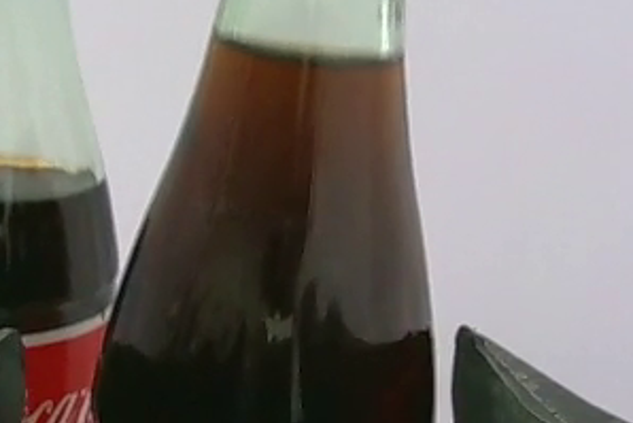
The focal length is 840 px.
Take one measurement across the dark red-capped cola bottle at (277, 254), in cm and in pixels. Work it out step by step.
True size: about 4.7 cm
Edge pixels: (137, 242), (425, 268)
Apparent size = sqrt((425 - 137)^2 + (268 - 242)^2) = 289 px
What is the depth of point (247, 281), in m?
0.123
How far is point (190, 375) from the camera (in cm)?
12.4
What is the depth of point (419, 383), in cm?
13.6
